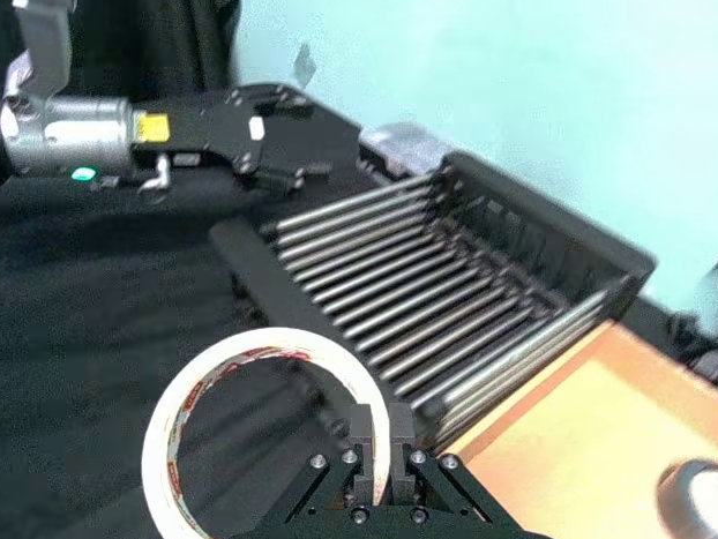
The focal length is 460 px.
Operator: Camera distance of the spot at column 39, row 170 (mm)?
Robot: 333 mm
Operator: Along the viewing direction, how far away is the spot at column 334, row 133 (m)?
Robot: 0.702 m
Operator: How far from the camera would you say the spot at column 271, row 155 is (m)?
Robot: 0.634 m
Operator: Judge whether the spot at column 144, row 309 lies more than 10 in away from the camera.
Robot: Yes
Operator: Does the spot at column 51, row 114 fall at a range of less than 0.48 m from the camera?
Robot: Yes
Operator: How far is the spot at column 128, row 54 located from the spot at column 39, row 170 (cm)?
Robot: 73.4 cm
